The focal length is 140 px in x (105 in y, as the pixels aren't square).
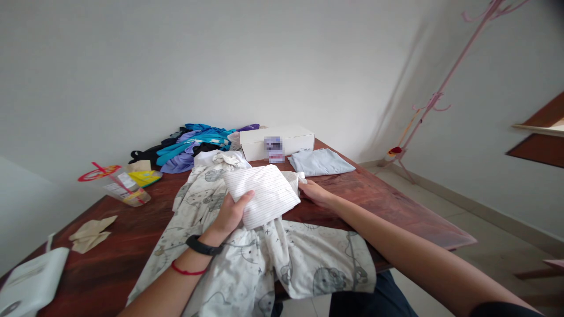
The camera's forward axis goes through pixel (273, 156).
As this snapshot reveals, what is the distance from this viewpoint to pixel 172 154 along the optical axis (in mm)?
637

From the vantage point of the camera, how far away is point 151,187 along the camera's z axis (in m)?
0.559

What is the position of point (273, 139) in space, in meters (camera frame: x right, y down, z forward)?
(0.002, -0.101, 0.592)

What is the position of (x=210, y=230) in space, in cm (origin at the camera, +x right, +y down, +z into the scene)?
(-12.2, 18.9, 26.3)

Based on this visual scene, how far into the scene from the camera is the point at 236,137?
2.401 feet

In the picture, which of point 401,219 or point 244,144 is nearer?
point 401,219

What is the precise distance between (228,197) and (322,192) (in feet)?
0.742

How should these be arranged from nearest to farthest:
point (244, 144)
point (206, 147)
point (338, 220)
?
point (338, 220) → point (244, 144) → point (206, 147)

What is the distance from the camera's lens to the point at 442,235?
0.958 feet

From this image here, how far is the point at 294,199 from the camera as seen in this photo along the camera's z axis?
33.4cm

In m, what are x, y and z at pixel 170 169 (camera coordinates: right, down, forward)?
(-0.485, 0.080, 0.641)

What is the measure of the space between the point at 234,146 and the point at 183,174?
30.2cm

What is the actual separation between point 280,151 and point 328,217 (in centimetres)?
36.1

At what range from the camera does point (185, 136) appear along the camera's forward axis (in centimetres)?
76.6

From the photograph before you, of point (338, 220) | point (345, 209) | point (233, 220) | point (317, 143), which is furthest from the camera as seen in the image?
point (317, 143)

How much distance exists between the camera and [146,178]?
56.4 cm

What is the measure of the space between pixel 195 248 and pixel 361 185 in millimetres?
488

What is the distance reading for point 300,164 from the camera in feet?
1.779

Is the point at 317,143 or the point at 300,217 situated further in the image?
the point at 317,143

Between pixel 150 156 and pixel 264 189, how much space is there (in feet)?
2.333

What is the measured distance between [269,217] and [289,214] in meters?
0.098

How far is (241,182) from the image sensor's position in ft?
1.010

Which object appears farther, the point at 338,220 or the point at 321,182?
the point at 321,182
